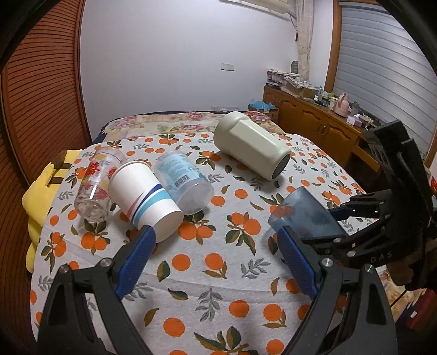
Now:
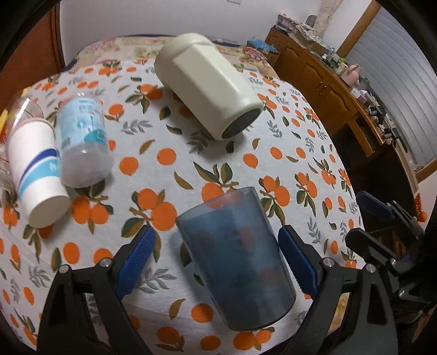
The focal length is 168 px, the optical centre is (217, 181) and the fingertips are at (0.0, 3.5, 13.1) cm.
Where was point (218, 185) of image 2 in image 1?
[278, 206]
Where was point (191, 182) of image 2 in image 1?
[262, 206]
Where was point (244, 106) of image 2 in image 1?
[282, 154]
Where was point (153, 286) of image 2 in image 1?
[255, 272]
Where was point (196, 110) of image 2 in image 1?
[251, 163]
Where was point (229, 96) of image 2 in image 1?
[272, 149]
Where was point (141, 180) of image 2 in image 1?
[229, 208]
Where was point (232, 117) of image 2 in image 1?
[278, 161]
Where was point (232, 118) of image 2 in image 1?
[278, 162]
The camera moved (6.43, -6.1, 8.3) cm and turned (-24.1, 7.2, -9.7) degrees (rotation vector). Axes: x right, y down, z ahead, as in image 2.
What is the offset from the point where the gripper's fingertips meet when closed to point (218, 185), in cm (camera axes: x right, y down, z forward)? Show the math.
Same point in image 1: (278, 206)
Lens distortion: small
With the camera's turn undone = (278, 206) rotated by (24.1, -7.2, 9.7) degrees = (257, 143)
Shift in y = 143 - 185 = -42 px
Pixels from centre = 143 - 181 = -38 px
Depth = (focal length * move down - pixels from centre * move ahead) / shift = (168 * (-6.1) - (-38) * 8.3) / (-42) = (-1024.8 - (-315.4)) / (-42) = -709.4 / (-42) = 16.9 cm
Right of the camera = (x - centre x) * depth / focal length = (218 - 217) * 16.9 / 168 = 0.1 cm
Down from the camera = (y - centre y) * depth / focal length = (185 - 181) * 16.9 / 168 = 0.4 cm
From the fingertips = (right, down, depth) - fingertips = (0.1, 0.4, 16.9) - (0.0, 3.5, 13.1) = (0.1, -3.1, 3.8) cm
Would closing now pinch that exact spot? no
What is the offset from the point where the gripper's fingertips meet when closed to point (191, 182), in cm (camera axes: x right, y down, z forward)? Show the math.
Same point in image 1: (262, 206)
Lens distortion: small
With the camera's turn undone = (262, 206) rotated by (24.1, -7.2, 9.7) degrees = (242, 140)
Shift in x = 242 - 191 = 51 px
Pixels from centre = 242 - 217 = 25 px
Depth = (focal length * move right - pixels from centre * move ahead) / shift = (168 * 6.43 - 25 * 8.3) / 51 = (1080.24 - 207.5) / 51 = 872.74 / 51 = 17.1 cm
Right of the camera = (x - centre x) * depth / focal length = (191 - 217) * 17.1 / 168 = -2.6 cm
Down from the camera = (y - centre y) * depth / focal length = (182 - 181) * 17.1 / 168 = 0.1 cm
From the fingertips = (right, down, depth) - fingertips = (-2.6, 0.1, 17.1) - (0.0, 3.5, 13.1) = (-2.6, -3.4, 4.0) cm
Would closing now pinch that exact spot? no
